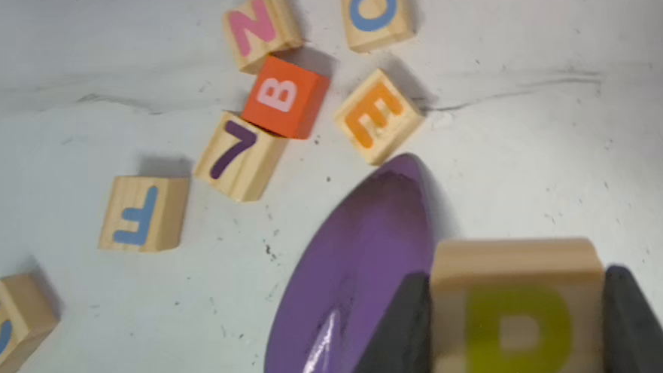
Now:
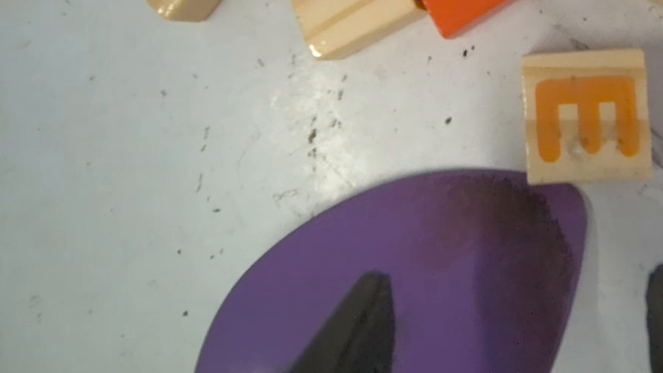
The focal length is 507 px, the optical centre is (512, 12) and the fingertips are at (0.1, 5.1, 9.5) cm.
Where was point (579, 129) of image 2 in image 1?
[373, 121]
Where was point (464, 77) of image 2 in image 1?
[323, 153]
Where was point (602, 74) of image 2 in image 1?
[368, 91]
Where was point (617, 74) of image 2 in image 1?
[374, 86]
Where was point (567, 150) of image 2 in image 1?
[374, 135]
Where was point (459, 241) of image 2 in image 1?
[356, 218]
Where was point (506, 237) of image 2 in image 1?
[377, 198]
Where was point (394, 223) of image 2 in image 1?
[329, 242]
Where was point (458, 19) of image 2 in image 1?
[297, 125]
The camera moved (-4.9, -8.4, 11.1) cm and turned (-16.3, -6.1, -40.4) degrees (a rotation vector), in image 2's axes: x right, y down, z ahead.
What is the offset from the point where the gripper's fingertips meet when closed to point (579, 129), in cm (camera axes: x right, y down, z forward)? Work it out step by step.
Same point in image 1: (373, 121)
Lens distortion: small
Without the rotation = (373, 121) rotated by (16.3, 6.1, 40.4) degrees = (437, -110)
Parallax in y = -110 - 129 = -239 px
Pixels from centre = -110 - 12 = -122 px
Depth = (focal length * move down - pixels from centre * move ahead) / parallax = (507 * (-8.4) - (-122) * 11.1) / (-239) = (-4258.8 - (-1354.2)) / (-239) = -2904.6 / (-239) = 12.2 cm
Right of the camera: about 1.6 cm
Down from the camera: about 2.6 cm
Offset = (right, down, depth) - fingertips = (1.6, 2.6, 12.2) - (0.1, 5.1, 9.5) = (1.5, -2.5, 2.7) cm
Would closing now pinch that exact spot? no
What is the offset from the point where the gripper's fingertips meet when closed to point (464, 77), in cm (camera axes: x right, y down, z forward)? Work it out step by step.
Same point in image 1: (323, 153)
Lens distortion: small
Without the rotation = (323, 153) rotated by (16.3, 6.1, 40.4) degrees = (383, -117)
Parallax in y = -117 - 77 = -194 px
Pixels from centre = -117 - 12 = -129 px
Depth = (focal length * move down - pixels from centre * move ahead) / parallax = (507 * (-8.4) - (-129) * 11.1) / (-194) = (-4258.8 - (-1431.9)) / (-194) = -2826.9 / (-194) = 14.6 cm
Right of the camera = (x - centre x) * depth / focal length = (464 - 512) * 14.6 / 507 = -1.4 cm
Down from the camera = (y - centre y) * depth / focal length = (77 - 12) * 14.6 / 507 = 1.9 cm
Offset = (right, down, depth) - fingertips = (-1.4, 1.9, 14.6) - (0.1, 5.1, 9.5) = (-1.5, -3.2, 5.1) cm
Would closing now pinch that exact spot? no
